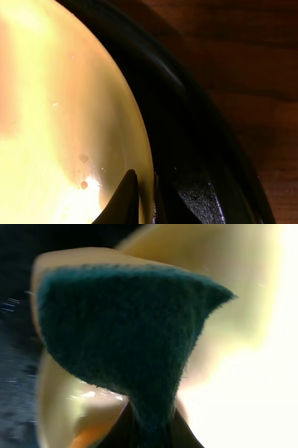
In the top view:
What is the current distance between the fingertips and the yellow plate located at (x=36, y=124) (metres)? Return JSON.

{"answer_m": 0.06}

